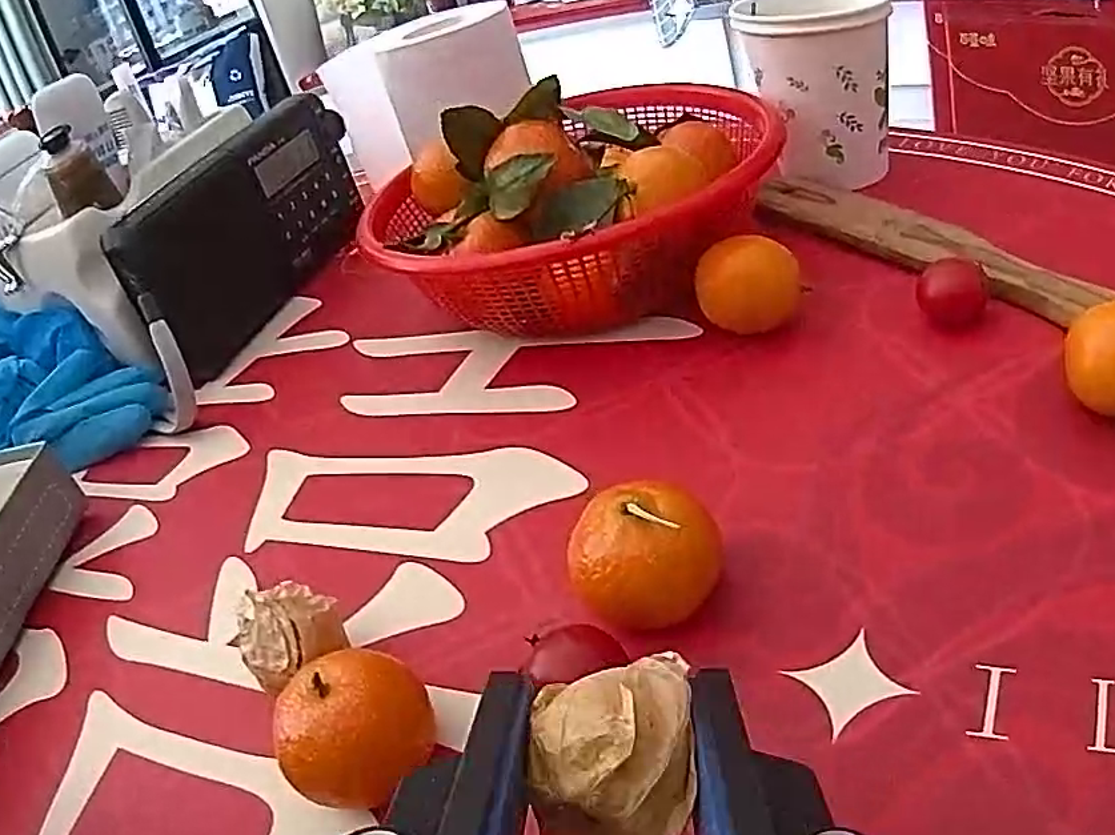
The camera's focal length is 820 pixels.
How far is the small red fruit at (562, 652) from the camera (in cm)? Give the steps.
Real span ≈ 1.8 cm
Opposite edges: (528, 664), (611, 636)
Apparent span = sqrt((611 - 528)^2 + (664 - 636)^2) = 88 px
Depth = focal length * real span / apparent span = 820 * 1.8 / 88 = 16.8 cm
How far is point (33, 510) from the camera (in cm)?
26.2
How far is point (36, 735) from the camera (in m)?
0.21
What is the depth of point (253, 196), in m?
0.35
